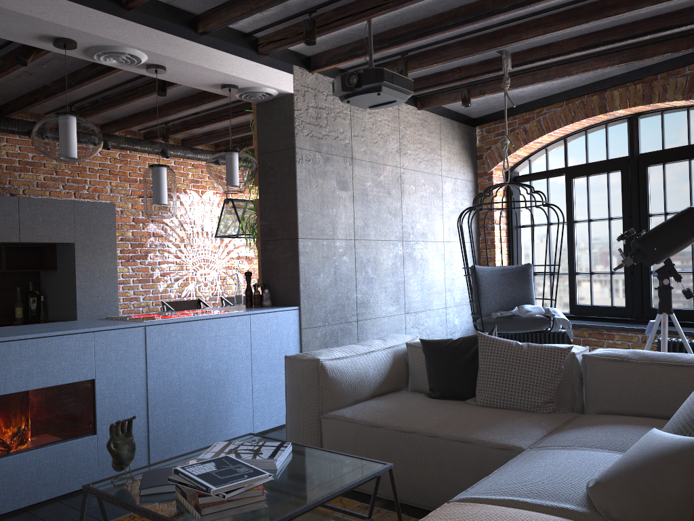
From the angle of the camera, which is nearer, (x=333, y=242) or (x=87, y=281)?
(x=333, y=242)

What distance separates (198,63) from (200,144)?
11.1 feet

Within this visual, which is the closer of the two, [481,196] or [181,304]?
[481,196]

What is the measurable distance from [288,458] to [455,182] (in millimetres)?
4563

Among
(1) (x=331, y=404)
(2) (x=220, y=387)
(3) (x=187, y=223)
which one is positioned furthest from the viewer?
(3) (x=187, y=223)

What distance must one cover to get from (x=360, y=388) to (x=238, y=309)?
136 centimetres

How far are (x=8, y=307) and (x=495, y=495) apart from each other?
5.29m

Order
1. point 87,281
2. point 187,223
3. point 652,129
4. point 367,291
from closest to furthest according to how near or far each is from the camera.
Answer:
point 367,291 → point 87,281 → point 187,223 → point 652,129

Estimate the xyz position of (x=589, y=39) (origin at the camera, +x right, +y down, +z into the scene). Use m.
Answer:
(1.73, -1.60, 4.27)

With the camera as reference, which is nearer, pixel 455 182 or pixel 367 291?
pixel 367 291

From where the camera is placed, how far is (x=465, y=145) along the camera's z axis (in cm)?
652

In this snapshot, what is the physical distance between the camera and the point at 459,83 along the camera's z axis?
4.97 m

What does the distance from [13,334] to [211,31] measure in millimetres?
2103

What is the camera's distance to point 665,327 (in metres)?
4.15

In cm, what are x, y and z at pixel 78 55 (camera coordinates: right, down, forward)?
(-158, -123, 354)

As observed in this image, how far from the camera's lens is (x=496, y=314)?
4538mm

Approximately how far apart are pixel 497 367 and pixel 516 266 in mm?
1984

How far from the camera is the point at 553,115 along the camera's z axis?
5.84 m

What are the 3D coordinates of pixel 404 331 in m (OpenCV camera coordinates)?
(0.52, 0.61, 5.50)

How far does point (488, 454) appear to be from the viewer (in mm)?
2534

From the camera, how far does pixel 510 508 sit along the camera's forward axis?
1780mm

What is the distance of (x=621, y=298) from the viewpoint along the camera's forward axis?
1597 inches

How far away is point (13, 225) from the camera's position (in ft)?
16.7
